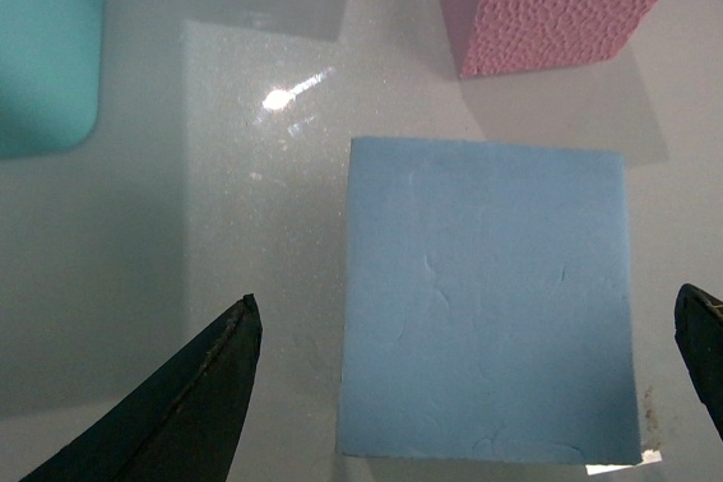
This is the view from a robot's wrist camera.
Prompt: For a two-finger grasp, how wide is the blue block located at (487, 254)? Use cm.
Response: 5.3 cm

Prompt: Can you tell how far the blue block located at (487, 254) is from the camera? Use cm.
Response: 9.7 cm

